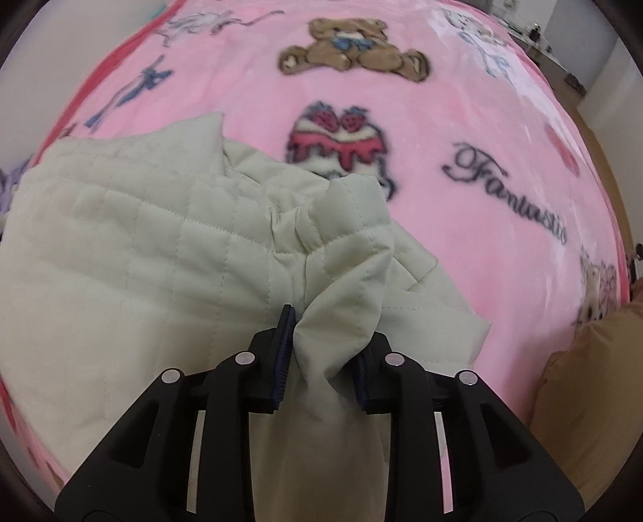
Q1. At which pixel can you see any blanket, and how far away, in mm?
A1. x=461, y=120, 192 mm

